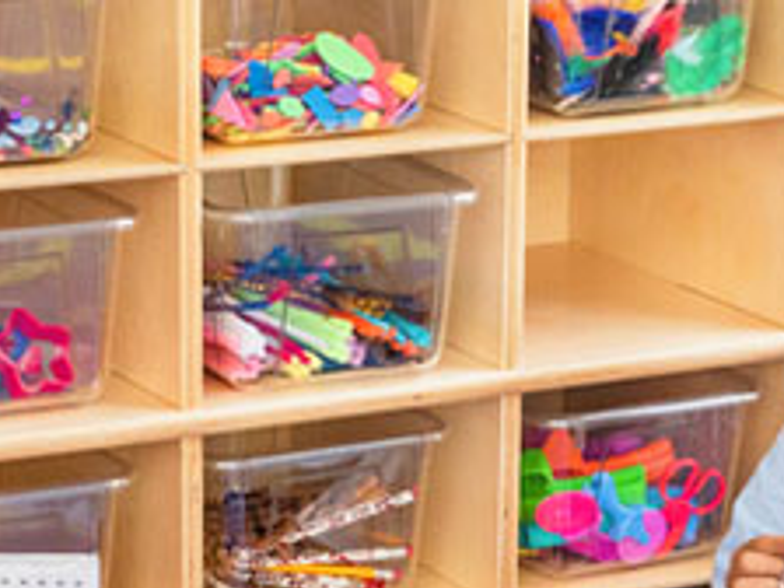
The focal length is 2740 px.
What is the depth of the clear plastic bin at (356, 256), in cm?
231.1
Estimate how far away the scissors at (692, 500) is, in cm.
252.1
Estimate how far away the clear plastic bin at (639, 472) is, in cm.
249.2
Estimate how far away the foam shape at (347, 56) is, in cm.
226.6
